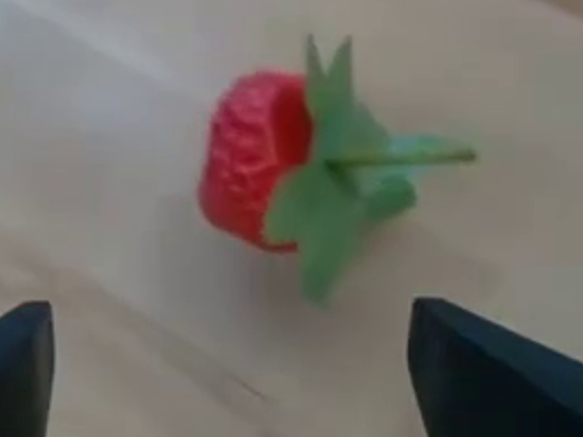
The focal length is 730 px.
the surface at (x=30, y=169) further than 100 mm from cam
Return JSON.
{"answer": true}
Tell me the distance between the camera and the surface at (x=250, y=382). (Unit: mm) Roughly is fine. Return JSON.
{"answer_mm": 153}
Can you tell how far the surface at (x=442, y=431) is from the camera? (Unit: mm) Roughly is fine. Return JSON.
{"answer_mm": 100}
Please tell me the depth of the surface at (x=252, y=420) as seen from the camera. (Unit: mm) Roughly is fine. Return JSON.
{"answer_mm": 153}
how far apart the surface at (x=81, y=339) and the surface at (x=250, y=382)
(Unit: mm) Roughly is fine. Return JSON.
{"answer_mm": 41}
